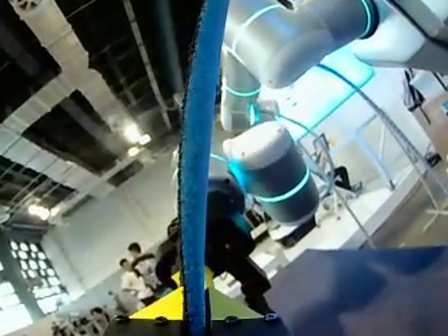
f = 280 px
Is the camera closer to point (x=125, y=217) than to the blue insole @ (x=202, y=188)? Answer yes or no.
No.
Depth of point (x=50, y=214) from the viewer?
743cm.
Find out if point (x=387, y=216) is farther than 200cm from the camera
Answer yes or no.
Yes.
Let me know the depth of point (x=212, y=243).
28cm.
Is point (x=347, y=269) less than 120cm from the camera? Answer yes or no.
Yes.
